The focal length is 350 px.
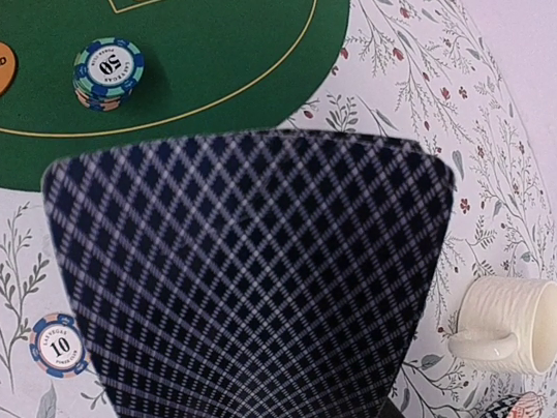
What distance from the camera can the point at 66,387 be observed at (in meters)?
0.17

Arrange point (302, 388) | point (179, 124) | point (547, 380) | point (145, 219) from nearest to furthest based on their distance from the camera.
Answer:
point (145, 219), point (302, 388), point (179, 124), point (547, 380)

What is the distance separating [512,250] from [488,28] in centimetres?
32.1

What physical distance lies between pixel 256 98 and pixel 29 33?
0.18 m

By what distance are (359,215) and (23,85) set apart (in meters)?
0.23

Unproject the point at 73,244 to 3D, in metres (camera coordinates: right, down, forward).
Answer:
(-0.026, 0.005, 0.040)

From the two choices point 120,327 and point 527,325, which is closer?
point 120,327

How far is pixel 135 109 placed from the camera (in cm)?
21.0

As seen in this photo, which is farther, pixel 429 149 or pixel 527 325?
pixel 429 149

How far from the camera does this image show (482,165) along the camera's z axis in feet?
1.18

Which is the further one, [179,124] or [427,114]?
[427,114]

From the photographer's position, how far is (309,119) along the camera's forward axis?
26.6cm

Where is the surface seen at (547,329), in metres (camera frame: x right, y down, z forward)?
(0.277, 0.123, 0.275)

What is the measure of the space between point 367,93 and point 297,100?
3.02 inches

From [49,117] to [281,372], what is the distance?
210 mm

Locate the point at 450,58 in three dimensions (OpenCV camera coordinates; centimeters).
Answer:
(21.1, -18.3, 36.9)

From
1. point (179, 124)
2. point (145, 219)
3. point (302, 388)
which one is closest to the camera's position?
point (145, 219)

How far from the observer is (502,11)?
1.246 feet

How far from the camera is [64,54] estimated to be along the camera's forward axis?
0.19m

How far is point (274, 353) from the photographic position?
2.37 inches

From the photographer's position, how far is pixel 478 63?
15.84 inches

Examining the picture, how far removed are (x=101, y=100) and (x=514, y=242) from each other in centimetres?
45.4

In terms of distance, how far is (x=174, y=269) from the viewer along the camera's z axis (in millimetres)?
48
